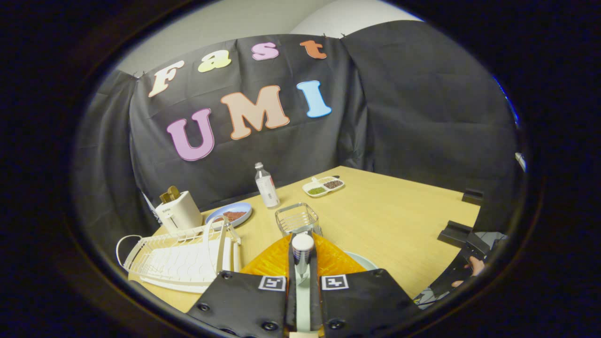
- viewer distance to the surface at x=216, y=148: 796 mm
- depth offset the surface at x=236, y=140 relative to the surface at x=212, y=237: 427 mm
- nearer the camera, the surface at x=419, y=227 or the surface at x=244, y=155: the surface at x=419, y=227
- the surface at x=353, y=73 depth (from camera): 918 mm
- the surface at x=193, y=193 camera distance: 801 mm
